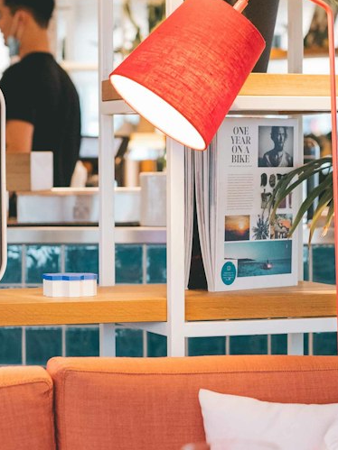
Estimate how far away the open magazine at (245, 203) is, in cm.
289.5
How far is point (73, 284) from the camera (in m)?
2.768
